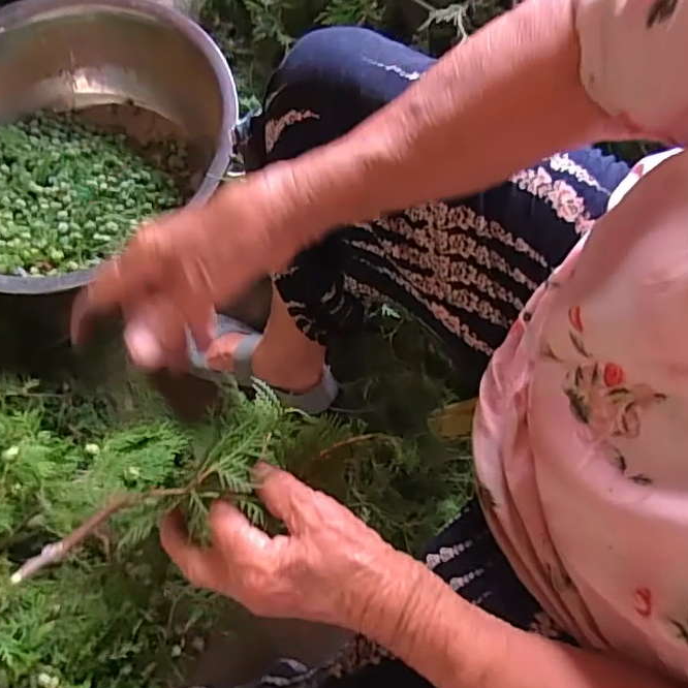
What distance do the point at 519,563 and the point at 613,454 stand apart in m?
0.121

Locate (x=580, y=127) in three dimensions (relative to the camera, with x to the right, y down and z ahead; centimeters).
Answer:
(13.2, -12.3, 32.6)

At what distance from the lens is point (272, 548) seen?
0.310m

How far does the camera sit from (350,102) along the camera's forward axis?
408mm

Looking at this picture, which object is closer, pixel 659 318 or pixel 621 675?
pixel 659 318

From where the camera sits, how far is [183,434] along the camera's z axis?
0.734 m

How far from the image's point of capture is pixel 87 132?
0.837 meters

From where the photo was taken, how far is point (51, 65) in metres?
0.797

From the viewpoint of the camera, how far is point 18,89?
799mm

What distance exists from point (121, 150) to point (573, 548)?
792 millimetres

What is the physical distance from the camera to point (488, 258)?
42.2 cm

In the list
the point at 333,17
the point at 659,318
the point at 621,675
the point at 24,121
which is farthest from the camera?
the point at 24,121

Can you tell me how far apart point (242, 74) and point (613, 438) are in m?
0.761

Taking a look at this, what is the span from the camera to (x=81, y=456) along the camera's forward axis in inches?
25.62

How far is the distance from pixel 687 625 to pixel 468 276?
261 mm

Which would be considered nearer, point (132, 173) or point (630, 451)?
point (630, 451)

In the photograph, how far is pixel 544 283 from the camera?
0.405 m

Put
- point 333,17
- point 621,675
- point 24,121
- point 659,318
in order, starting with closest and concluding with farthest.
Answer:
point 659,318 → point 621,675 → point 333,17 → point 24,121

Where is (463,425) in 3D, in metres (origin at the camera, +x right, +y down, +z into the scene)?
(0.121, 0.082, 0.614)

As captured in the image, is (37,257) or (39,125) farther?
(39,125)

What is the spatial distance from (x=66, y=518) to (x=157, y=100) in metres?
0.601

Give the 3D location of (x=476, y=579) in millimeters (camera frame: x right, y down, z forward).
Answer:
(85, 151, 392)

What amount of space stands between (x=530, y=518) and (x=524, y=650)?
0.088m
